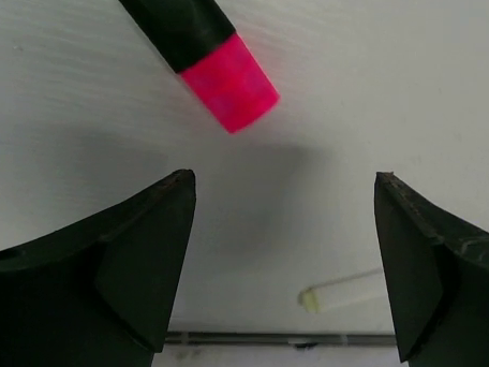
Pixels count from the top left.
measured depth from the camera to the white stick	9.2 inches.
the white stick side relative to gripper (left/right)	Right.
